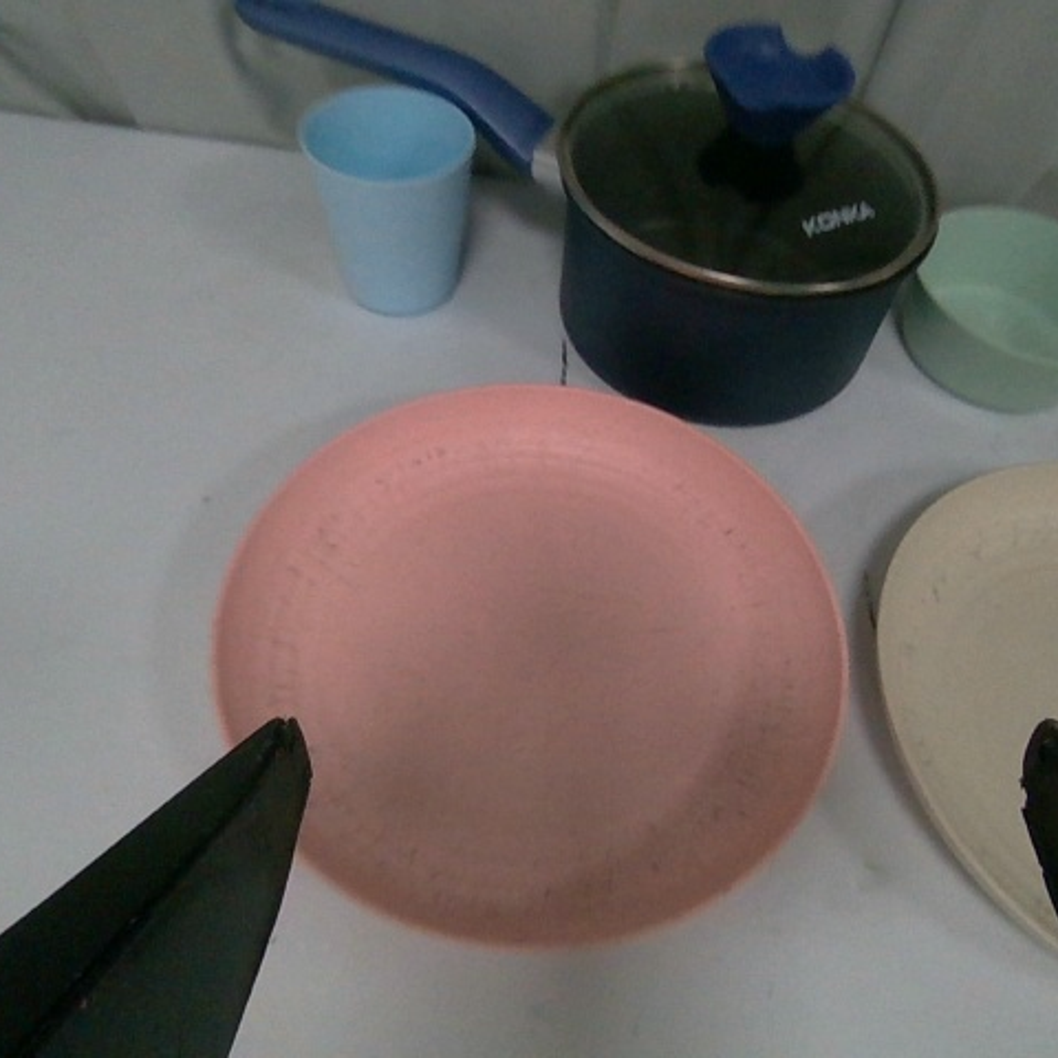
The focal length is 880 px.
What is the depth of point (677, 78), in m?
0.41
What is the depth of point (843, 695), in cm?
30.5
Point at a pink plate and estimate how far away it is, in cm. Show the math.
Position in the image: (541, 622)
Endpoints: (379, 414), (691, 909)
Size in pixels = √((691 - 379)² + (909 - 414)²) = 585 px
Actual size ≈ 21.8 cm
Distance from the camera = focal length · actual size / size in pixels = 880 · 21.8 / 585 = 32.8 cm
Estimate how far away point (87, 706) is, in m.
0.31
